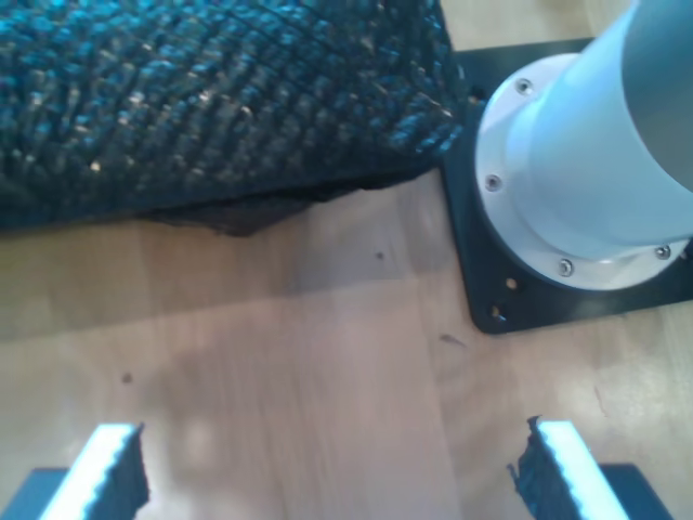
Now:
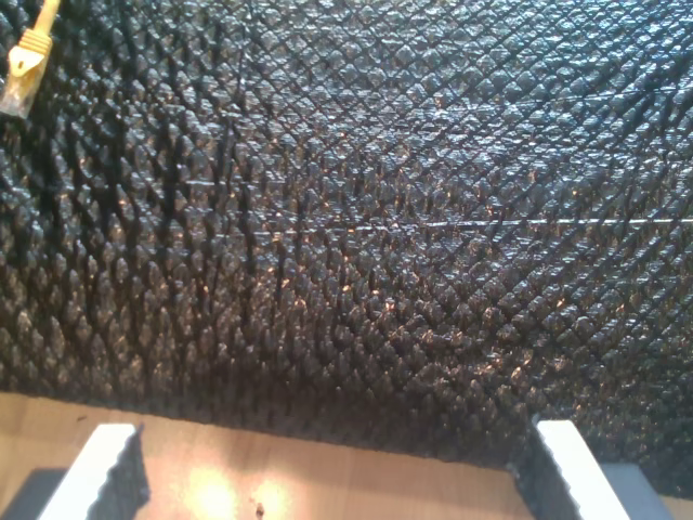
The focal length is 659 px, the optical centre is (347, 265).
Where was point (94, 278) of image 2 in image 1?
out of view
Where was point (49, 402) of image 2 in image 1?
out of view
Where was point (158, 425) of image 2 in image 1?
out of view
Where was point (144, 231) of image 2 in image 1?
out of view
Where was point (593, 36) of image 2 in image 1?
out of view
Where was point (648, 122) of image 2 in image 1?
out of view
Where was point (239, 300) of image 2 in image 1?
out of view
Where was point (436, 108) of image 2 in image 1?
out of view
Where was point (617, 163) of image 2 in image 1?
out of view
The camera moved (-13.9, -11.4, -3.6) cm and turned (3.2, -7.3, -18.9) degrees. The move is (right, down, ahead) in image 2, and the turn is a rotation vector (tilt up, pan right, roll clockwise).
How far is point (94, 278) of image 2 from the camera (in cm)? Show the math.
Match in image 1: out of view, so can't triangulate
Estimated depth ~ 26.4 cm
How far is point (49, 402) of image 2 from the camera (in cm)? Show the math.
Match in image 1: out of view, so can't triangulate
Estimated depth ~ 33.3 cm
